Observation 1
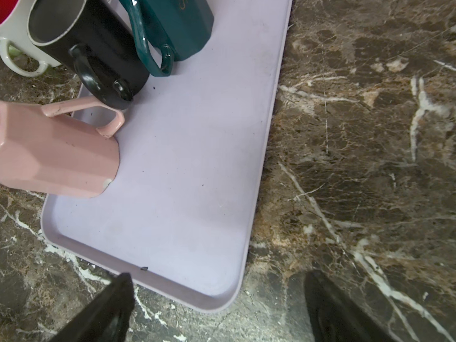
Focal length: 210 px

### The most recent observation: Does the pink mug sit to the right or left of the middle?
left

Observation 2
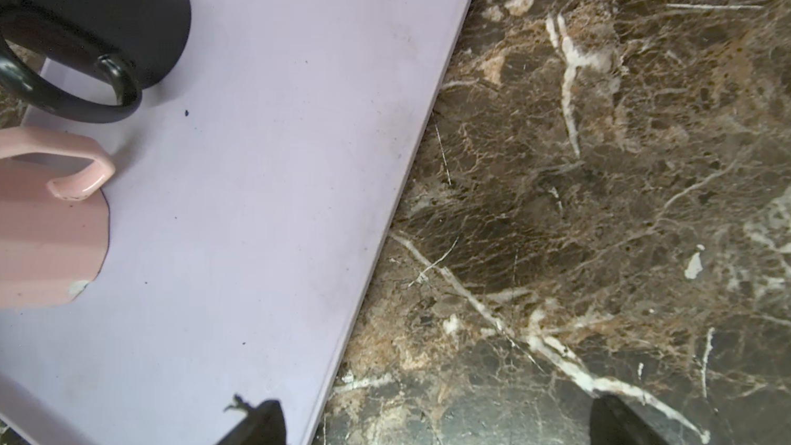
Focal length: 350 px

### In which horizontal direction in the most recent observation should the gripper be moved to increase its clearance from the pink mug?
right

